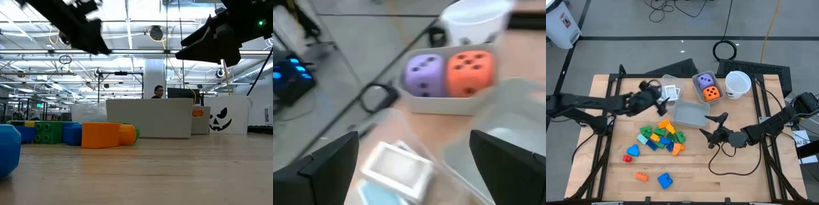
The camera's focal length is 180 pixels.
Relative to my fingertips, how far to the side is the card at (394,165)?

Left 1.2 centimetres.

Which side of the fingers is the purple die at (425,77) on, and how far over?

Right 4.8 centimetres.

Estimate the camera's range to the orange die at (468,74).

33.2 centimetres.

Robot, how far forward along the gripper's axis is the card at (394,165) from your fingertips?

13.6 centimetres.

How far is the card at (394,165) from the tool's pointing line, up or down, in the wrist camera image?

Down 13.0 centimetres.

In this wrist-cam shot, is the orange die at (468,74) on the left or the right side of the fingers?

Right.

